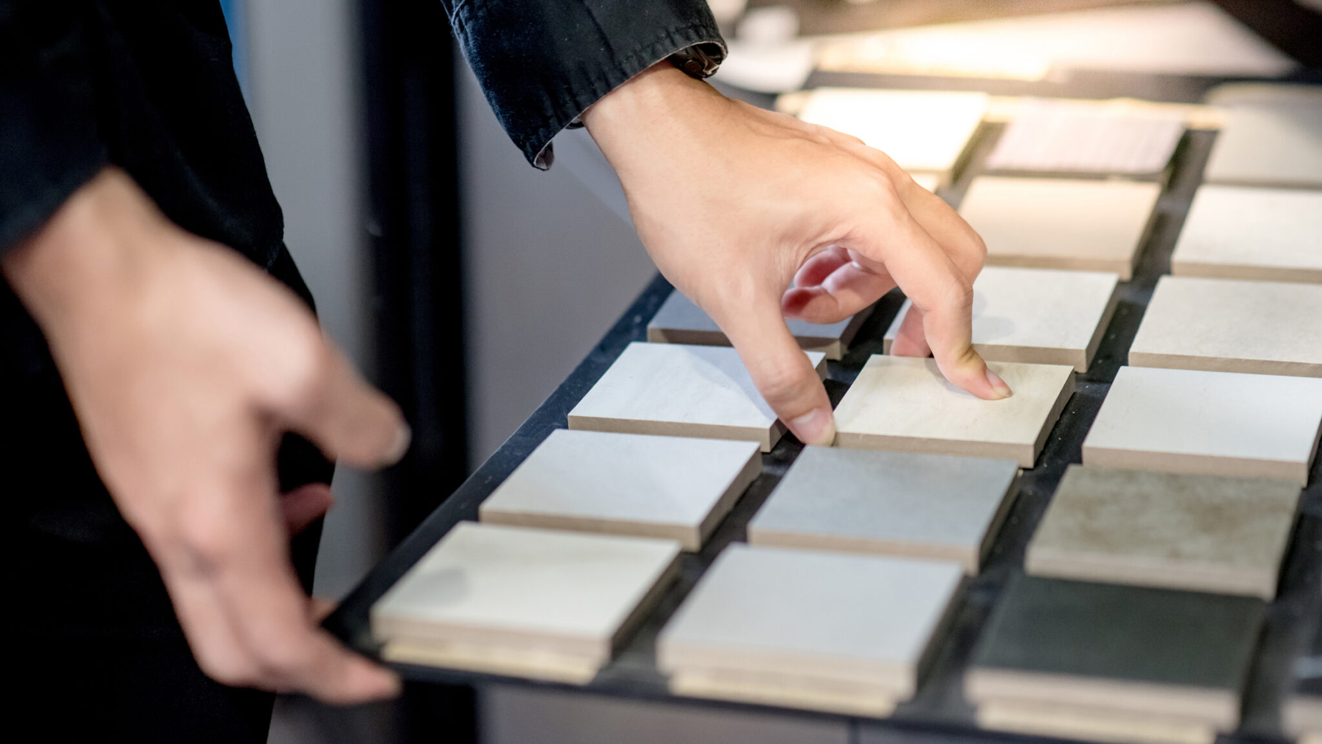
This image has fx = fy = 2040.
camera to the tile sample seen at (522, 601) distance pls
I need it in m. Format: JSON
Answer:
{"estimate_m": 0.709}
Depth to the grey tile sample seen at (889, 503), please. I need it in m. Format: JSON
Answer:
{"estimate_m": 0.764}
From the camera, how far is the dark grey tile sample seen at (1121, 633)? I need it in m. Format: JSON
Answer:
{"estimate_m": 0.678}
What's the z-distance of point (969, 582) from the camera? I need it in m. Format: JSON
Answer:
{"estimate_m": 0.731}
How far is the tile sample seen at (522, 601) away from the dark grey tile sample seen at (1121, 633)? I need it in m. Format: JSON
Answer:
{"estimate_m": 0.204}
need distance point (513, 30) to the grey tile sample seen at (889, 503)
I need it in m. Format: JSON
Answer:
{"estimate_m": 0.259}
